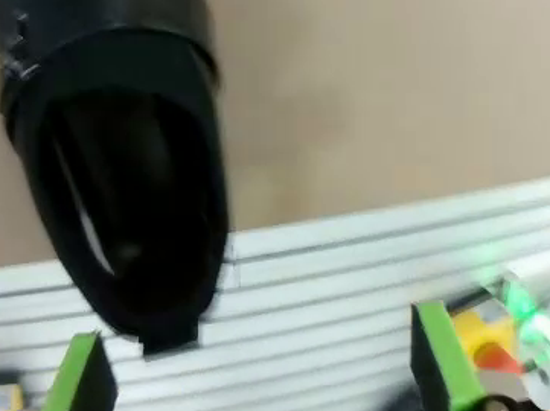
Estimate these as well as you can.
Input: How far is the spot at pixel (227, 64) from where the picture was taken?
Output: About 25.6 centimetres
